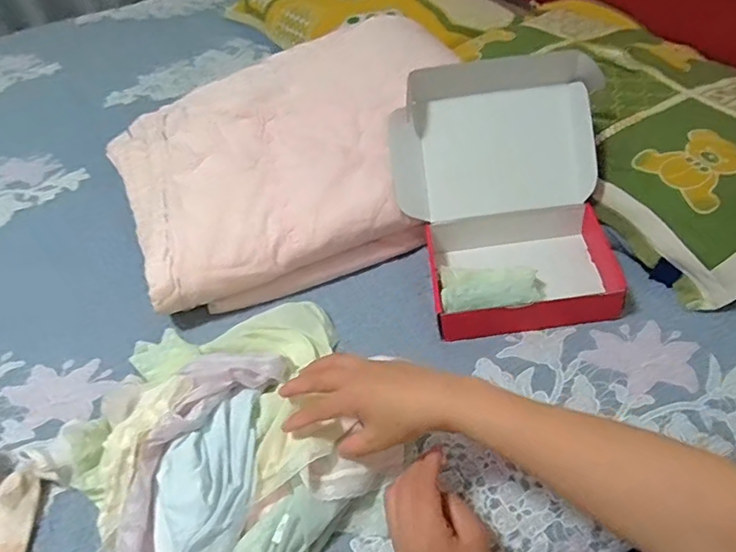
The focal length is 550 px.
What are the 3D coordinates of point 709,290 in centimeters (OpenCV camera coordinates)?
(37.8, 1.5, 57.0)

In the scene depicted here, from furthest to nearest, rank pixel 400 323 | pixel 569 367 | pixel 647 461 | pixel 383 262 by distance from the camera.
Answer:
1. pixel 383 262
2. pixel 400 323
3. pixel 569 367
4. pixel 647 461

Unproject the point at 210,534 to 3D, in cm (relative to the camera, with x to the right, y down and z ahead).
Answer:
(-12.1, 20.2, 42.9)

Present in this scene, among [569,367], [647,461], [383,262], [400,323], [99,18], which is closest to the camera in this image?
[647,461]

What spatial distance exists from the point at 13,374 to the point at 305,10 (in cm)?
83.1

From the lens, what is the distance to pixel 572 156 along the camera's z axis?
66.6cm

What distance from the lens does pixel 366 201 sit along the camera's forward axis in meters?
0.668

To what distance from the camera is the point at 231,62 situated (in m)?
1.197

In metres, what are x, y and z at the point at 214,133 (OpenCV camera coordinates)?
(-0.193, -0.181, 0.752)

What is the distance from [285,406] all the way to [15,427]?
11.90 inches

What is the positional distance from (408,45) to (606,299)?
51.7 centimetres

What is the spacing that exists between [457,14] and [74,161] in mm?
711

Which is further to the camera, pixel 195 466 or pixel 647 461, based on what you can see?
pixel 195 466

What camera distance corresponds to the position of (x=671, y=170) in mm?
616

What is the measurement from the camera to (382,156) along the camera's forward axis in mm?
699

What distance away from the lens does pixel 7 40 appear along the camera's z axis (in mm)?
1305

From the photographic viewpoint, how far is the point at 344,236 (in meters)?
0.670

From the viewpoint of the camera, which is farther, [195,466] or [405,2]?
[405,2]

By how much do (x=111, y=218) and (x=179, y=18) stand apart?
0.743 meters

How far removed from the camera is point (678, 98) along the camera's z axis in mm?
703

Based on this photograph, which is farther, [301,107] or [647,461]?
[301,107]

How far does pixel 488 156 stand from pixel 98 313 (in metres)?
0.512

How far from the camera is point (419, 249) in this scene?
2.307 ft
